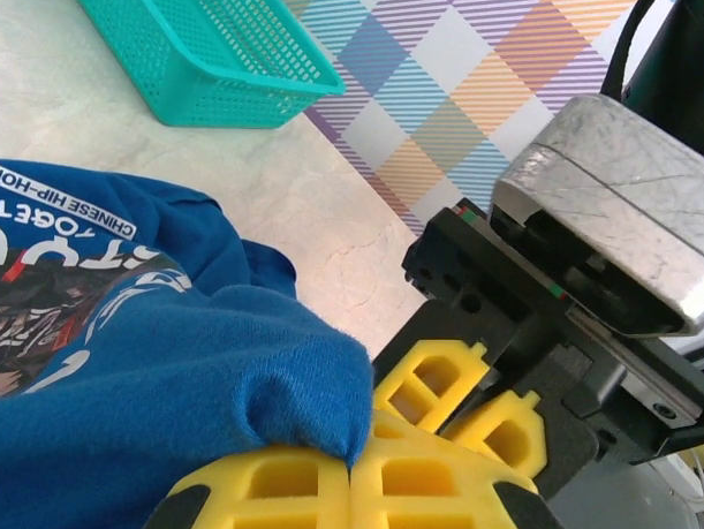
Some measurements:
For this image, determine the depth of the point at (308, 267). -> 502mm.
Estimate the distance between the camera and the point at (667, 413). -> 132mm.
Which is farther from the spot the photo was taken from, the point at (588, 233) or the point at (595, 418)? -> The point at (595, 418).
